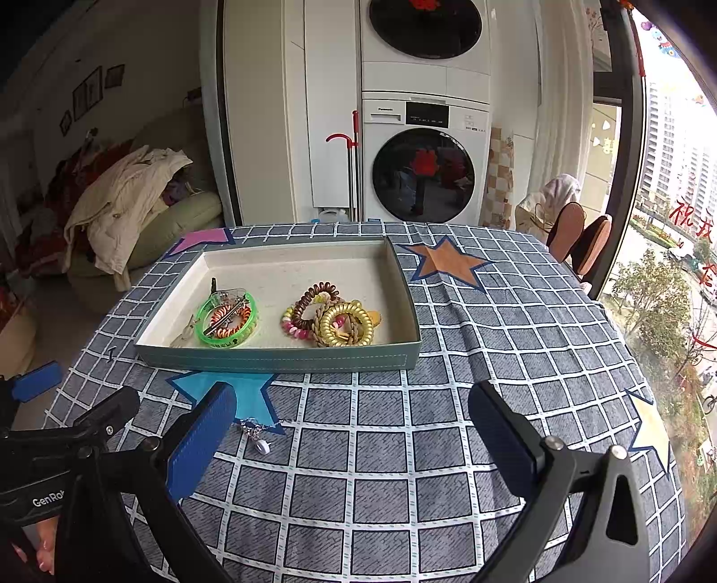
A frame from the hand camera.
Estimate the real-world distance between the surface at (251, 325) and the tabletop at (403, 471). 0.201 meters
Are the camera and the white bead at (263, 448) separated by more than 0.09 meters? Yes
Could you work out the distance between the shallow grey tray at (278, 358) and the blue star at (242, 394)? 0.049 meters
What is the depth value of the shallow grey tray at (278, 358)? 0.229 meters
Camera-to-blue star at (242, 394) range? 0.225 meters
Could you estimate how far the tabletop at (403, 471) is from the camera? 0.171 meters
